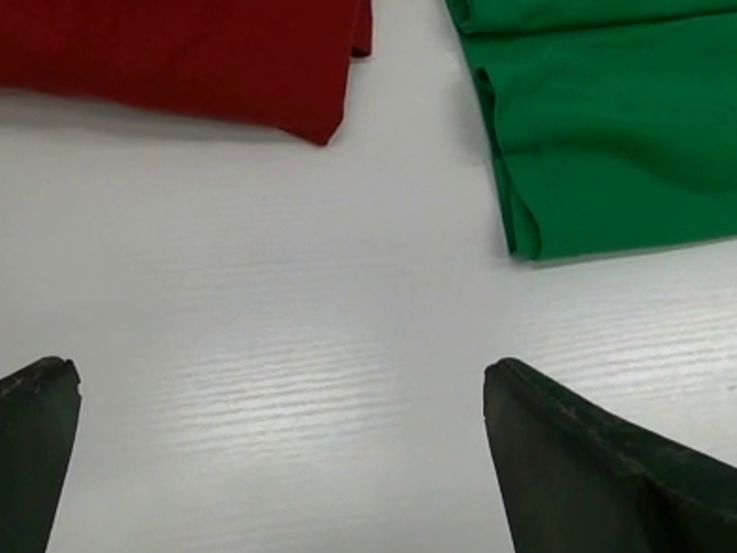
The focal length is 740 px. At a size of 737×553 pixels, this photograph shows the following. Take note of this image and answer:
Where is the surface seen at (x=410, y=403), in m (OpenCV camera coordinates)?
(0.019, 0.057, 0.335)

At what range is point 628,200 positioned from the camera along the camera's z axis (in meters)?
0.356

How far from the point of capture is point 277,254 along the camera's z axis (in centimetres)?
35.0

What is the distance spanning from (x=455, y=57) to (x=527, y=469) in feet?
0.973

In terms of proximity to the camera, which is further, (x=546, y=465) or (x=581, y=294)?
(x=581, y=294)

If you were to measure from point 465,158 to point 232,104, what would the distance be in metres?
0.117

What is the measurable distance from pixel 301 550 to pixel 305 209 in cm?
15.7

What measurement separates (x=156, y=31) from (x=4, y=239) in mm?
125

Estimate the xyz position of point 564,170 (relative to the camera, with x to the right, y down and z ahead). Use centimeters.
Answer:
(9.2, -5.0, 35.6)

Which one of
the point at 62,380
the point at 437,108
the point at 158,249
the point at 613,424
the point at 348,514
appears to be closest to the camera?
the point at 613,424

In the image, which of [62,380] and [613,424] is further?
[62,380]

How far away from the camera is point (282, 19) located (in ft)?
1.099

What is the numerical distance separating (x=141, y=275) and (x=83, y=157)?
7.0 cm

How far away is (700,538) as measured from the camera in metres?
0.072

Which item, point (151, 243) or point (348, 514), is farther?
point (151, 243)

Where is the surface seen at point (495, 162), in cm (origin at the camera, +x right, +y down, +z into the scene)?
(6.1, -5.5, 36.3)

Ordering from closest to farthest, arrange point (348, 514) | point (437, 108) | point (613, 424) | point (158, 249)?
point (613, 424) < point (348, 514) < point (158, 249) < point (437, 108)

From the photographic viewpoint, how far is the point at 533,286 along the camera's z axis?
35.3cm

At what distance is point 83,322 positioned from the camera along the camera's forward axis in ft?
1.101

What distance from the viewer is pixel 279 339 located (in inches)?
13.35

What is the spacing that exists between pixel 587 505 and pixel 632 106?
30.1 centimetres

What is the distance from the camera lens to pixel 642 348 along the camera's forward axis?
34.8 cm

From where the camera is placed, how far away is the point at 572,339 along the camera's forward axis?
0.347 meters
